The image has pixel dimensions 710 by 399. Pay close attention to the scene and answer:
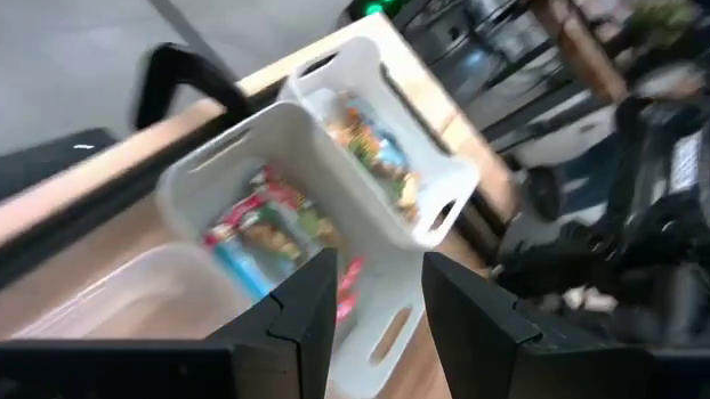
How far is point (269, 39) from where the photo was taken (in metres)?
1.587

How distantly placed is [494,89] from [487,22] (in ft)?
1.380

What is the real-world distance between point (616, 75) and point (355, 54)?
4.173ft

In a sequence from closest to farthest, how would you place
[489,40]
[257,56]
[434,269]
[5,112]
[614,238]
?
[434,269]
[614,238]
[5,112]
[257,56]
[489,40]

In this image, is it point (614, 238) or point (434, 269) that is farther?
point (614, 238)

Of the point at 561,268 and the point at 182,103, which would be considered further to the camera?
the point at 561,268

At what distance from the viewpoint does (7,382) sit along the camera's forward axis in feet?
0.113

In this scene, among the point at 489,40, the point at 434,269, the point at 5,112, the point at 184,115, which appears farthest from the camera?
the point at 489,40

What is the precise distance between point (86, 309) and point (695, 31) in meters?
1.705

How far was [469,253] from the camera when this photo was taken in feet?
1.617

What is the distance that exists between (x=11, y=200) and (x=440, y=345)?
28.0 cm

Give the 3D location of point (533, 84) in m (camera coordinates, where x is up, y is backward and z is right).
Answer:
(0.708, -2.282, 1.102)

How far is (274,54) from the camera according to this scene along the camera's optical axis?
61.68 inches

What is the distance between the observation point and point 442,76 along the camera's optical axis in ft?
6.545

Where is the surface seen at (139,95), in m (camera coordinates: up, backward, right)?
(0.098, -0.347, -0.203)

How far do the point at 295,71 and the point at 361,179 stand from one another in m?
0.108

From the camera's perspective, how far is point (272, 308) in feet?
0.224

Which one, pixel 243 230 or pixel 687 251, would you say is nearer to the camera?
pixel 243 230

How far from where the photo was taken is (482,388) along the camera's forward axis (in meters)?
0.069

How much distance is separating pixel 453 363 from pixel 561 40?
136.9 centimetres

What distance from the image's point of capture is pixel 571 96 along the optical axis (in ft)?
4.145

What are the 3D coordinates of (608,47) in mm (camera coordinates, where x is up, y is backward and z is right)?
(541, -1309, 901)

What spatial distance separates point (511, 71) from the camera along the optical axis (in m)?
2.287
